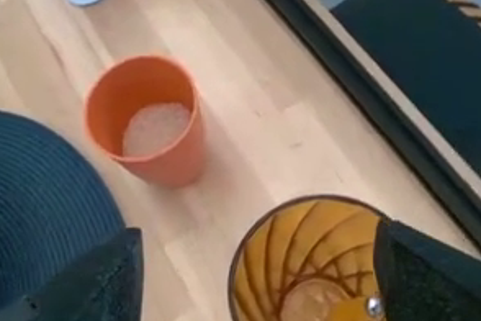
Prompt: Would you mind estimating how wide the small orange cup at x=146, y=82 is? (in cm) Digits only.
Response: 8.2

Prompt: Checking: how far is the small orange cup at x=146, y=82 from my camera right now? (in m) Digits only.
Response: 0.401

